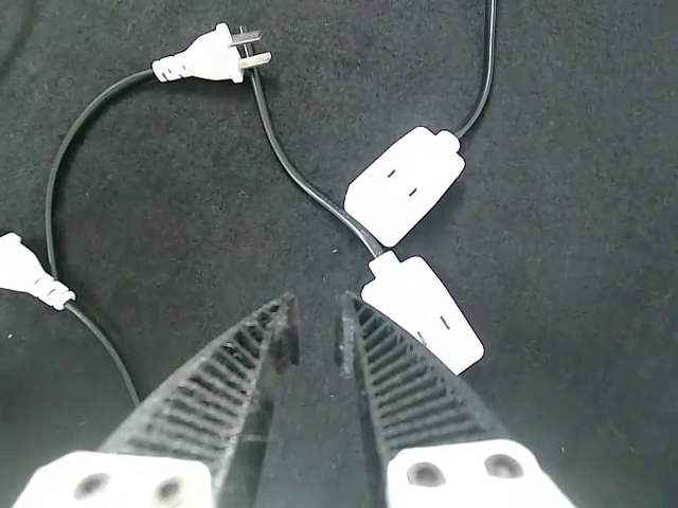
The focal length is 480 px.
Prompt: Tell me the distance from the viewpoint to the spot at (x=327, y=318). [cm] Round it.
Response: 21cm

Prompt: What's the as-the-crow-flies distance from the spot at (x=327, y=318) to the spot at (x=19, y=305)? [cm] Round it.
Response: 13cm

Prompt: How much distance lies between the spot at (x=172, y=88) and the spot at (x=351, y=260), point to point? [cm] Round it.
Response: 12cm

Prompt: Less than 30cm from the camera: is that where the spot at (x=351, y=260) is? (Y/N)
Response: Y

